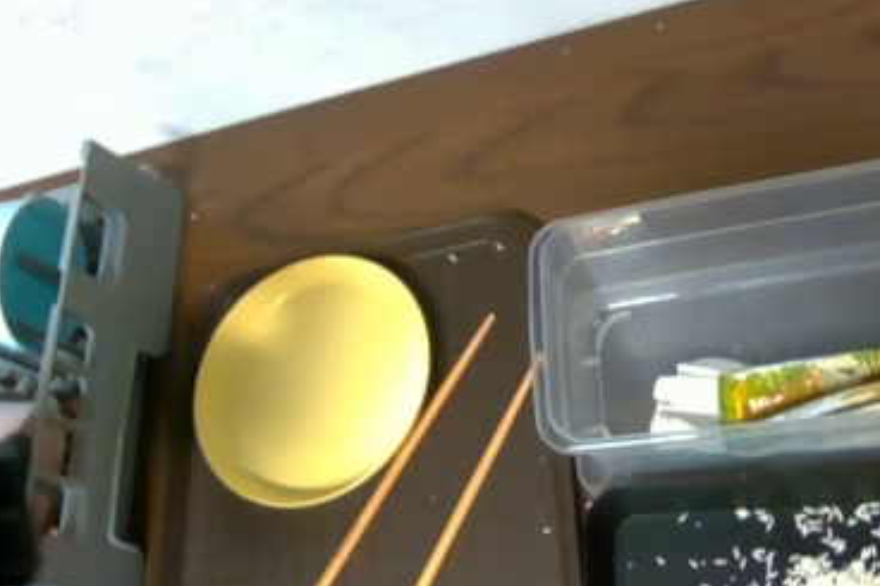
**Question:** Which lies at a shorter distance from the camera: the plate near (x=316, y=357) or the green-and-yellow wrapper near (x=764, y=391)?
**Answer:** The green-and-yellow wrapper

**Question:** Would the plate near (x=316, y=357) go between two walls 0.4 meters apart? Yes or no?
**Answer:** Yes

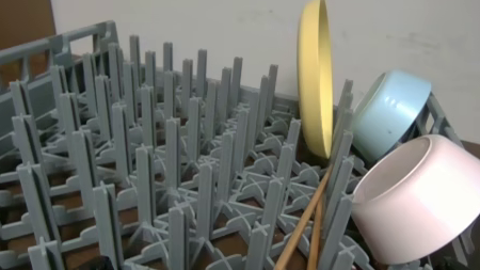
**Question:** Would the white bowl near (x=424, y=191) go between two walls 0.3 meters apart? Yes or no?
**Answer:** Yes

